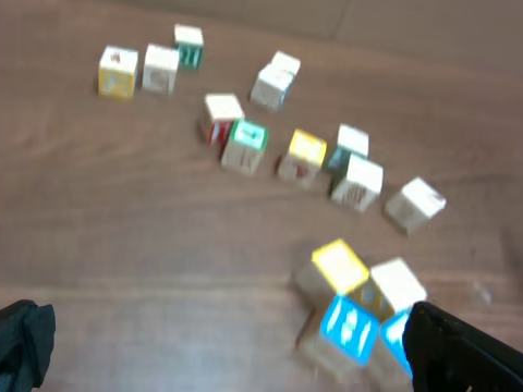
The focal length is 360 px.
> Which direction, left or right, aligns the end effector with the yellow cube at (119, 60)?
left
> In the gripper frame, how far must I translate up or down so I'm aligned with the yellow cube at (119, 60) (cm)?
4.4 cm up
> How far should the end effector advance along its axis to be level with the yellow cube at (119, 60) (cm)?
26.3 cm
